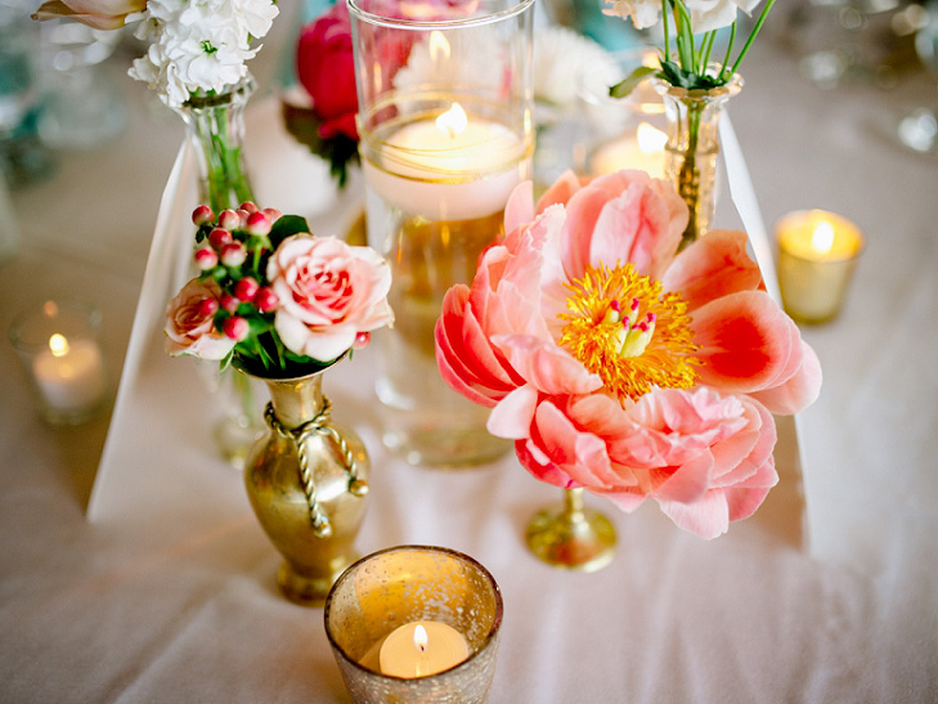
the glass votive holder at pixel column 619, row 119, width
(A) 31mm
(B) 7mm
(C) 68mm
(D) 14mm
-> (C) 68mm
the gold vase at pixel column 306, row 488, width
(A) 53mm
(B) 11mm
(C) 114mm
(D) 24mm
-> (A) 53mm
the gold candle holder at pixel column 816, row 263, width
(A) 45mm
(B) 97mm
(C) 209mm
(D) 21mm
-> (A) 45mm
